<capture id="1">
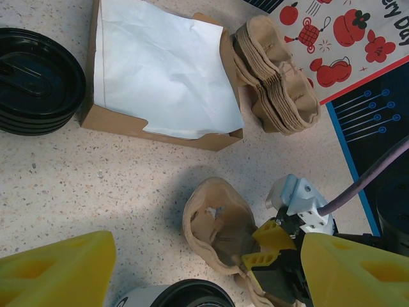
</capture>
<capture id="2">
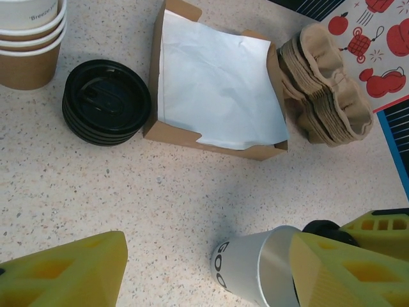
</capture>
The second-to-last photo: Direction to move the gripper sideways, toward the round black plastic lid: left.
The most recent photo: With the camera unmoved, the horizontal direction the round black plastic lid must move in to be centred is right.
